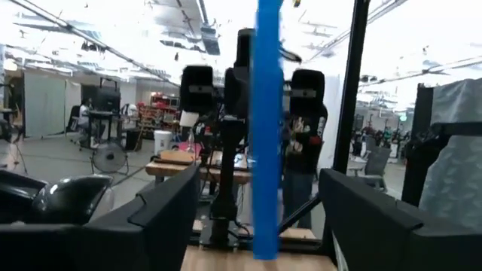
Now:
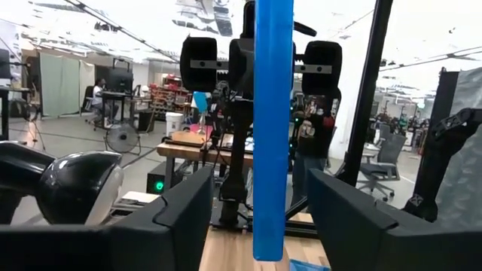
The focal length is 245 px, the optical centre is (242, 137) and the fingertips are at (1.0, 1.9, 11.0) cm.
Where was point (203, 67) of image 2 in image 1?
[201, 91]
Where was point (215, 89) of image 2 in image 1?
[210, 110]
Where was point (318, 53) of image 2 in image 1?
[303, 80]
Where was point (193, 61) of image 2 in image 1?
[192, 86]
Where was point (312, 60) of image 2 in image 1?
[299, 86]
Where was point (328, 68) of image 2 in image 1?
[313, 92]
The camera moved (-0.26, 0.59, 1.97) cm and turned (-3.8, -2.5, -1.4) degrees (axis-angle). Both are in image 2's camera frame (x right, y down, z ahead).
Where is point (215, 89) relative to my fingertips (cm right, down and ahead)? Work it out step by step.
In image 1: (210, 110)
Lens distortion: small
Corrected for the turn = (210, 110) rotated by (3.8, 2.5, 1.4) degrees = (221, 93)
Disparity in x = 221 - 215 = 6 px, too small to triangulate
Depth ~ 31.4 cm
Right of the camera = (x - centre x) * depth / focal length = (215 - 242) * 31.4 / 245 = -3.5 cm
Down from the camera = (y - centre y) * depth / focal length = (89 - 137) * 31.4 / 245 = -6.2 cm
From the fingertips = (right, down, depth) - fingertips = (-3.5, -6.2, 31.4) - (1.0, 1.9, 11.0) = (-4.5, -8.1, 20.4) cm
Between the fingers? no
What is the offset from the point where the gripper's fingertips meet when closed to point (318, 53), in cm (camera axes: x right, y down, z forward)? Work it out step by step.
In image 1: (303, 80)
Lens distortion: small
Corrected for the turn = (303, 80) rotated by (3.8, 2.5, 1.4) degrees = (317, 63)
Disparity in y = 63 - 53 = 10 px
Pixels from centre = 63 - 137 = -74 px
Depth = (focal length * move down - pixels from centre * move ahead) / disparity = (245 * 0.59 - (-74) * 1.97) / 10 = (144.55 - (-145.78)) / 10 = 290.33 / 10 = 29.0 cm
Right of the camera = (x - centre x) * depth / focal length = (318 - 242) * 29.0 / 245 = 9.0 cm
Down from the camera = (y - centre y) * depth / focal length = (53 - 137) * 29.0 / 245 = -9.9 cm
From the fingertips = (right, down, depth) - fingertips = (9.0, -9.9, 29.0) - (1.0, 1.9, 11.0) = (8.0, -11.8, 18.0) cm
Between the fingers? no
